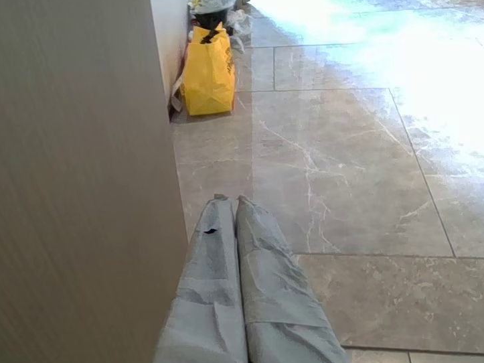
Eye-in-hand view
- Where should a highlight box go to cover the hallway, right or left?
- right
- Measuring x from the photo's centre, increasing to the left, is the hallway's horizontal error positive or negative?
- negative
